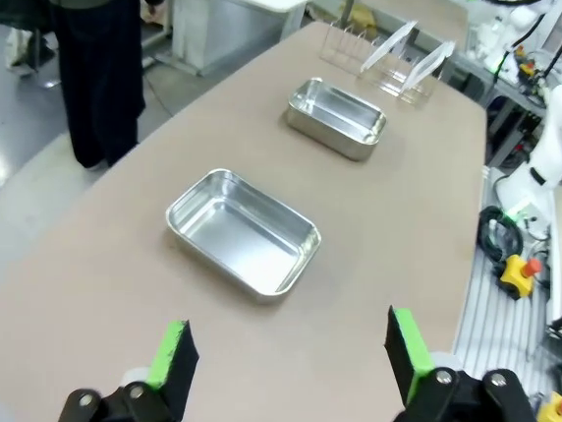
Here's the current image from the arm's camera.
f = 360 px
Distance of the spot at (436, 109) from the lens in cm? Just the number. 85
Quick sanity check: the spot at (462, 11) more than 130 centimetres out from the camera? Return a boolean. true
Guess how far the spot at (317, 165) is from the lens. [cm] Just the number. 62
what's the real distance the spot at (436, 109) to the spot at (462, 11)
[cm] Just the number. 197
Find the distance between the spot at (230, 292) and the camera. [cm] Just the number. 45
Give the depth of the spot at (41, 69) relative to the camera. [cm] Just the number. 192
Find the real distance, not the image one, between the spot at (317, 165) and the spot at (13, 391). [cm] Just the number. 59
